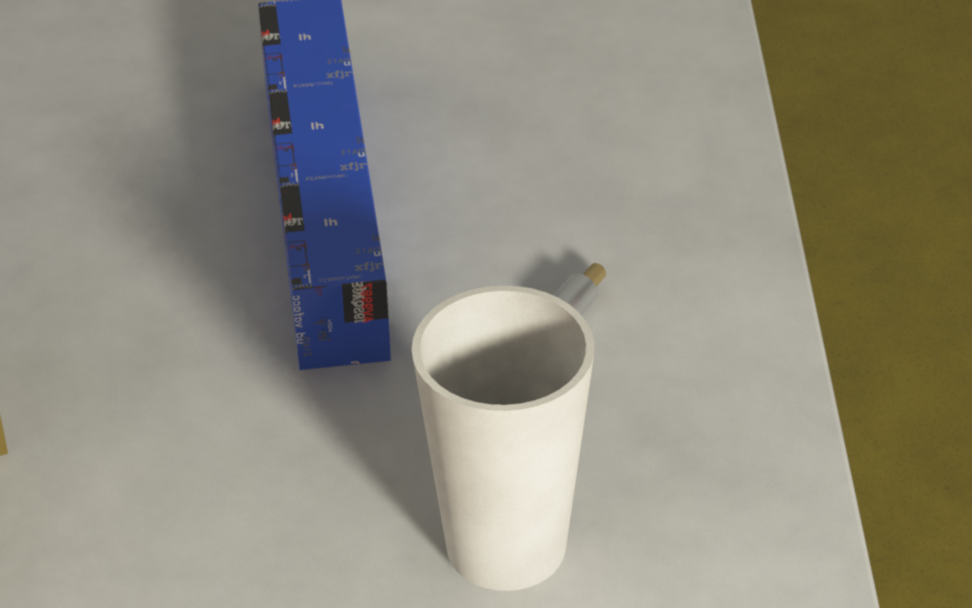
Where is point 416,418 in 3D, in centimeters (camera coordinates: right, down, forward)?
(-2.8, 4.7, 107.5)

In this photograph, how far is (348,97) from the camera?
115.8 cm

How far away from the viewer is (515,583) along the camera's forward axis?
1.002m

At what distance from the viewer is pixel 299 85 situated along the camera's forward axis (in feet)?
3.824

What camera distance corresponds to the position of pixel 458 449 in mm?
949

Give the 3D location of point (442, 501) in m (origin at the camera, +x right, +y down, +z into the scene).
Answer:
(-0.016, 0.074, 0.987)

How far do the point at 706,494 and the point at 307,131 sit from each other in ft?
0.804

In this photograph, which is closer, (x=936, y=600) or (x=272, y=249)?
(x=272, y=249)

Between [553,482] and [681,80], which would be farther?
[681,80]

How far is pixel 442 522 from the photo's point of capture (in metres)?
1.004

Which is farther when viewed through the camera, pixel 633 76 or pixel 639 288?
pixel 633 76

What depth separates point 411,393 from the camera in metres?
1.085

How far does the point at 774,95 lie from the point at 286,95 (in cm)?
147.4

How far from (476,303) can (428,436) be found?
0.053 metres

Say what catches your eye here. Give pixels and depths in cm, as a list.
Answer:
- cup (504, 448): 94.1 cm

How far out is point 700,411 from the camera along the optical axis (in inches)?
42.32

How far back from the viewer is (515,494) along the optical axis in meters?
0.961

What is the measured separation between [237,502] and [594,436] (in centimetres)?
14.7
